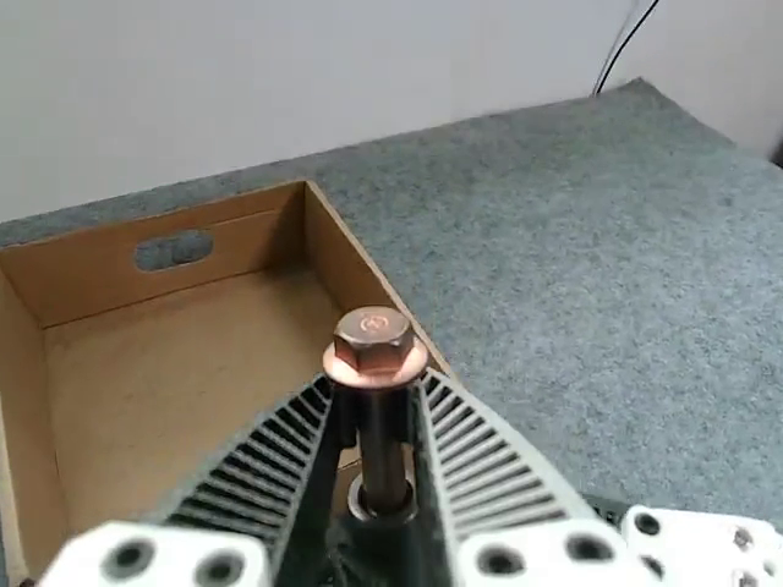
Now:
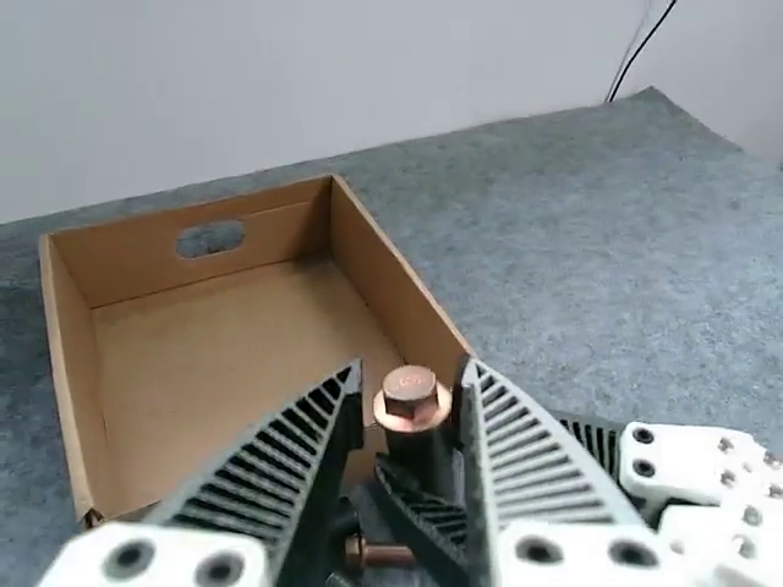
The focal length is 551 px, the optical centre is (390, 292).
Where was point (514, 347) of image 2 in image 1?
[500, 361]
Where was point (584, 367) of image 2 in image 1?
[574, 381]
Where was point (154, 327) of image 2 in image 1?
[113, 347]
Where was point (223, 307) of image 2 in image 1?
[188, 324]
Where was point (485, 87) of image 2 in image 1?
[467, 80]
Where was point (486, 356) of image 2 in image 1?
[471, 371]
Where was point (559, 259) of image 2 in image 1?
[547, 264]
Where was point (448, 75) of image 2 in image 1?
[428, 68]
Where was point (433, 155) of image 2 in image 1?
[414, 153]
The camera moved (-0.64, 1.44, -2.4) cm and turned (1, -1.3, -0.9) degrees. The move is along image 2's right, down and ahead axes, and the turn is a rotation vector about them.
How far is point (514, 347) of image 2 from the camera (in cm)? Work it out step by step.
In image 1: (500, 361)
Lens distortion: small
With the camera's turn undone = (500, 361) rotated by (-1, 1.3, 0.9) degrees = (512, 373)
Disparity in y = 373 - 347 = 26 px
Pixels from centre = 373 - 292 = 81 px
Depth = (focal length * move down - pixels from centre * move ahead) / disparity = (551 * 1.44 - 81 * (-2.4)) / 26 = (793.44 - (-194.4)) / 26 = 987.84 / 26 = 38.0 cm
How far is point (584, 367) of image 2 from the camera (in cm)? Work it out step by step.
In image 1: (574, 381)
Lens distortion: small
With the camera's turn undone = (574, 381) rotated by (-1, 1.3, 0.9) degrees = (587, 395)
Disparity in y = 395 - 367 = 28 px
Pixels from centre = 395 - 292 = 103 px
Depth = (focal length * move down - pixels from centre * move ahead) / disparity = (551 * 1.44 - 103 * (-2.4)) / 28 = (793.44 - (-247.2)) / 28 = 1040.64 / 28 = 37.2 cm
